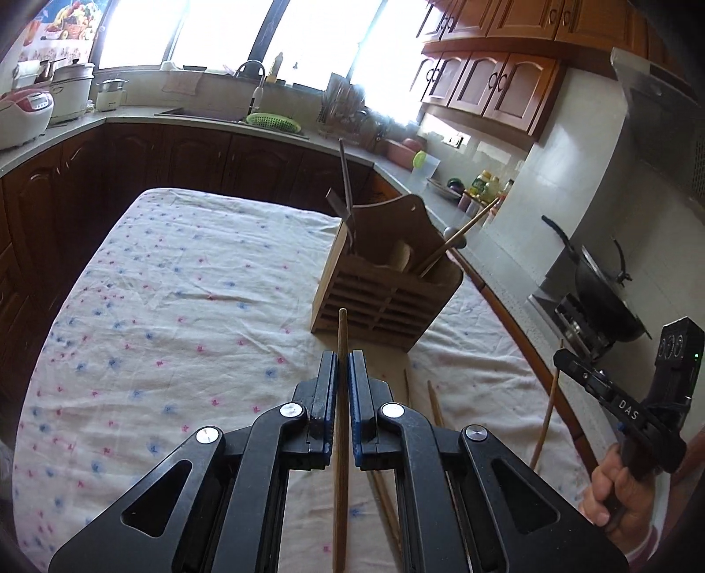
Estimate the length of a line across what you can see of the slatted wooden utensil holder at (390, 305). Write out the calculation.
True span ~ 18.6 cm
Edge pixels: (377, 342), (407, 195)
Span in pixels = sqrt((407 - 377)**2 + (342 - 195)**2) = 150 px
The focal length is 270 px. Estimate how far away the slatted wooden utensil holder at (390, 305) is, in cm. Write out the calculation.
Distance from the camera = focal length * true span / span in pixels = 270 * 18.6 / 150 = 33.5 cm
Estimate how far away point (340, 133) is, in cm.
146.7
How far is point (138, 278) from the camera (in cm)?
27.8
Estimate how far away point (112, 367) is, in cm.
18.6
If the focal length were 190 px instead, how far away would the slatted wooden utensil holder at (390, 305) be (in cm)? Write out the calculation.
Distance from the camera = focal length * true span / span in pixels = 190 * 18.6 / 150 = 23.6 cm
